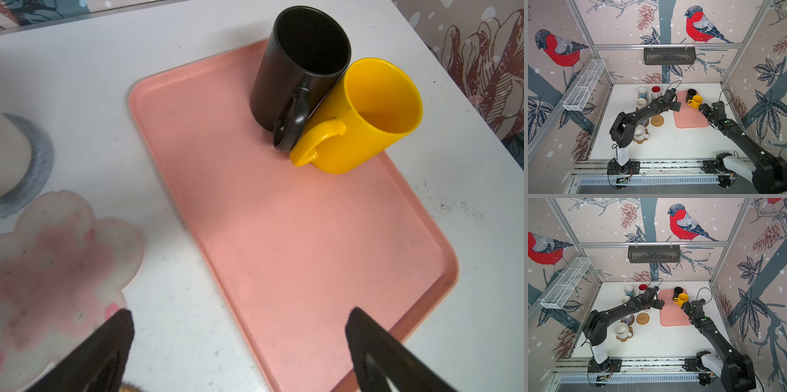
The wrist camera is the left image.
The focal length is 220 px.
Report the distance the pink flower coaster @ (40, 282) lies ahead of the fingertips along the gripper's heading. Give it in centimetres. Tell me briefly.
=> Around 8.4 centimetres to go.
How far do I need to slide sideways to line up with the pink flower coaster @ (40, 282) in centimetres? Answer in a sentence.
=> It's 17.5 centimetres left.
